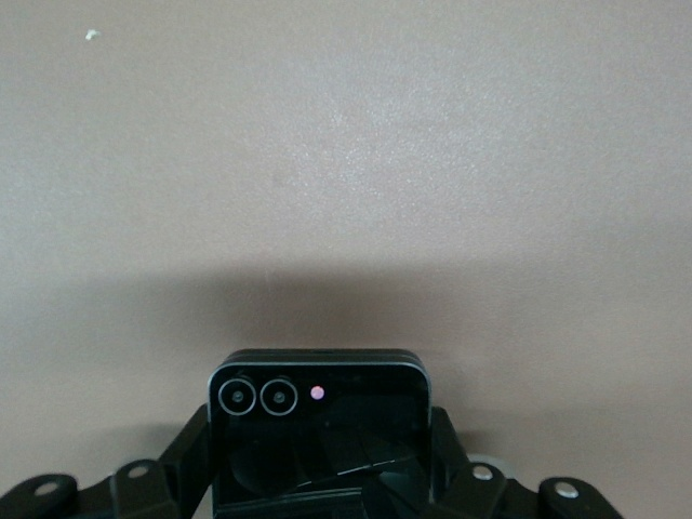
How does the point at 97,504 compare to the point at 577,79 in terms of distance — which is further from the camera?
the point at 577,79

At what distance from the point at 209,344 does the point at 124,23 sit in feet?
0.37

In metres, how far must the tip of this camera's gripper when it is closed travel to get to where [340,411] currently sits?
0.04

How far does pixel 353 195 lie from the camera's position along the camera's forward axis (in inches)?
5.62

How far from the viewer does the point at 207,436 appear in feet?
0.46

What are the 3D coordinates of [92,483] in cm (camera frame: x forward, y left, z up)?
(15.0, 9.3, -7.9)

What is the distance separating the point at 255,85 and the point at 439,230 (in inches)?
3.11

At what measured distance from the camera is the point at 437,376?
0.15 meters

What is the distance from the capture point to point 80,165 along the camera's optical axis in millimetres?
142

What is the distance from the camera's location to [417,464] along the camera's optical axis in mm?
134

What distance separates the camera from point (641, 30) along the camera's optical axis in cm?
13.8

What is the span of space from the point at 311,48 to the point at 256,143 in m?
0.04

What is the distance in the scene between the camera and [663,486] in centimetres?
14.8

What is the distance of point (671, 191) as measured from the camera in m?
0.14

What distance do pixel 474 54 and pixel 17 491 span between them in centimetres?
17.8

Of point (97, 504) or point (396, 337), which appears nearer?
point (97, 504)

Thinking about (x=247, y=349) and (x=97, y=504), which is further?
(x=247, y=349)

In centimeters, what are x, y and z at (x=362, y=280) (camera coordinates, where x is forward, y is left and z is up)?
(14.5, -0.5, -0.6)

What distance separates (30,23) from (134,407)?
13.4 cm

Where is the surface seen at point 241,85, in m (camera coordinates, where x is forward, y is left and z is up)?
(0.140, 0.036, 0.060)

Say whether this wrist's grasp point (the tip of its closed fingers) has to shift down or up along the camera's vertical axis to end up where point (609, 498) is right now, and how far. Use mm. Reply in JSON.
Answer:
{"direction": "down", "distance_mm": 22}

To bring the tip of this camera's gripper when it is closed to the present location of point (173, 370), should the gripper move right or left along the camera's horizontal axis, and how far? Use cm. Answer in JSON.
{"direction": "left", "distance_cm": 5.2}

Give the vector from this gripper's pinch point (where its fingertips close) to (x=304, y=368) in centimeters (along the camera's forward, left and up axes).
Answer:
(-3.3, 0.4, 3.0)

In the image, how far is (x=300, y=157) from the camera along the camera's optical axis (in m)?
0.14

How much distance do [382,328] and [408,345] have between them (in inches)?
0.43
